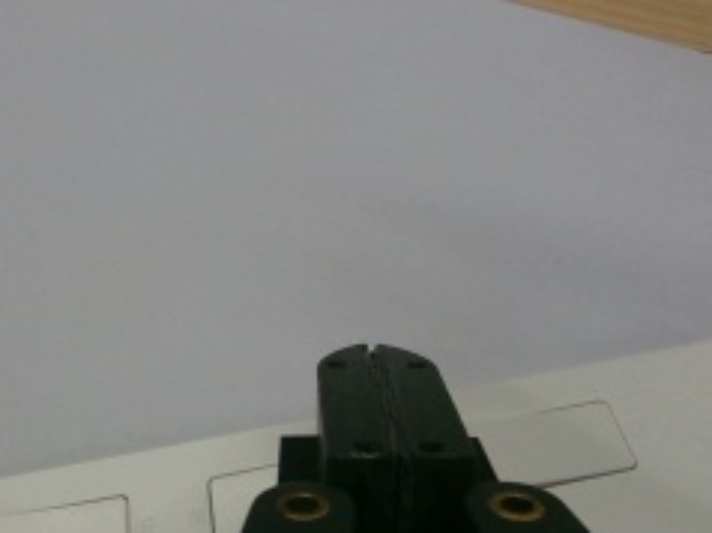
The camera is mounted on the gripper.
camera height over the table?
13.0 cm
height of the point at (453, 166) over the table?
0.0 cm
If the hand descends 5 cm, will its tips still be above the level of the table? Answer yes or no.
no
